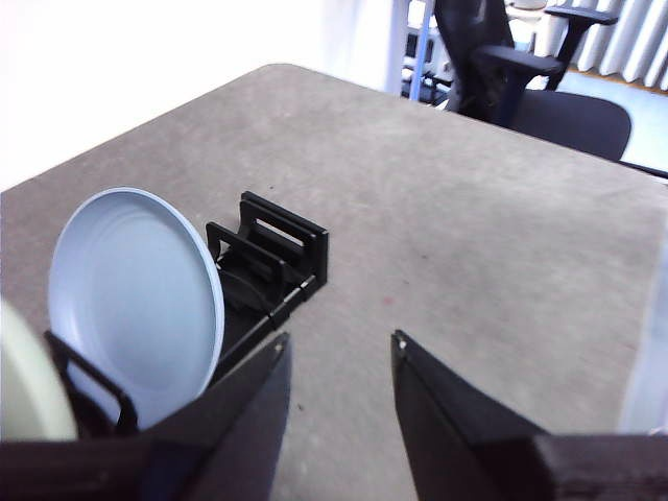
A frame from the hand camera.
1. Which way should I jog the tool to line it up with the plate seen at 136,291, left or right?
Left.
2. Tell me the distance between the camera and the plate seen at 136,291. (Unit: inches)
16.3 in.
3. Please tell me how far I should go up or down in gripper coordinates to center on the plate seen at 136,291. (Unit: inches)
4.2 in down.
